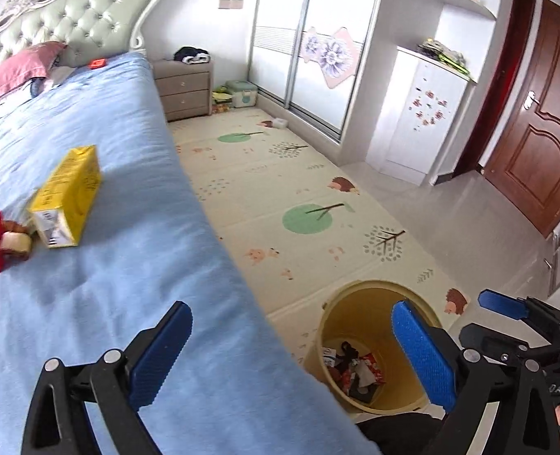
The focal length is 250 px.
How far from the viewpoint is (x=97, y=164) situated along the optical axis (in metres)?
0.23

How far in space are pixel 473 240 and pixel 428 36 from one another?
1198 mm

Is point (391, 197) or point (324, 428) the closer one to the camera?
point (324, 428)

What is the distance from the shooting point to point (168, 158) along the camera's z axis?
1.019 ft

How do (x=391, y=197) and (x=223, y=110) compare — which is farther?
(x=223, y=110)

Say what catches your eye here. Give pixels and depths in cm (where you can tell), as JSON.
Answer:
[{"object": "blue bedspread", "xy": [127, 254], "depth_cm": 18.4}, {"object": "yellow carton", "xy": [67, 197]}]

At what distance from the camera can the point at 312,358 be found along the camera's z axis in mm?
444

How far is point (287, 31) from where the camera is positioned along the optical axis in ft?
4.31

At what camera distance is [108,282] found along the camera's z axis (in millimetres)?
162

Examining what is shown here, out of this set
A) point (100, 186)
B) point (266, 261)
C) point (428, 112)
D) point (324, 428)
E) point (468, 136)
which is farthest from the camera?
point (468, 136)

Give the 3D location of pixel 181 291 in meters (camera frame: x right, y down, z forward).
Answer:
(-0.071, 0.045, 0.168)

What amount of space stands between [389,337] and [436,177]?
1.22 meters

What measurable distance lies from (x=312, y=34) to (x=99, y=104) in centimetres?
128.6

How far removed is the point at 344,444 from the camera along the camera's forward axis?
10.4 cm

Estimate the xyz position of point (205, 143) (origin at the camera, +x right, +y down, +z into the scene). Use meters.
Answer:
(-0.427, -0.478, 1.349)

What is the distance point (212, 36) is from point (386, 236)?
189.9 cm

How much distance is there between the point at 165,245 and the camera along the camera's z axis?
19.7 cm

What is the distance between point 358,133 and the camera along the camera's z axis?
4.173 feet
